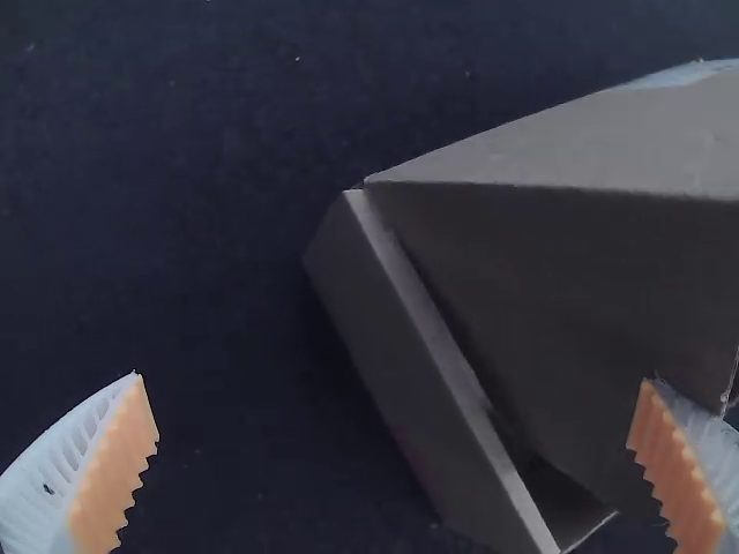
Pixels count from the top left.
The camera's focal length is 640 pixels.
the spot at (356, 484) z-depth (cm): 24.5
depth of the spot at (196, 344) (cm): 23.9
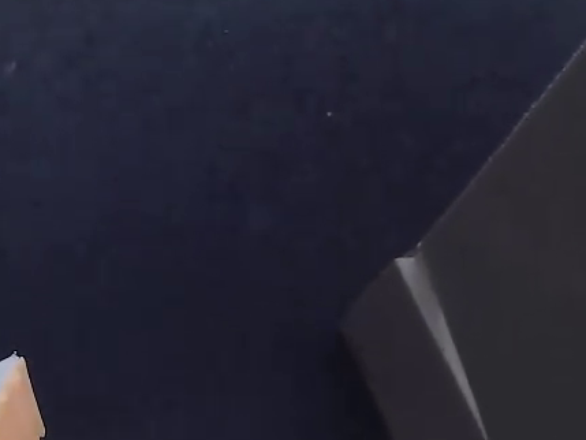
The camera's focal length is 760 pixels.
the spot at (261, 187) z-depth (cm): 29.9
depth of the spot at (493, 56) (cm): 33.7
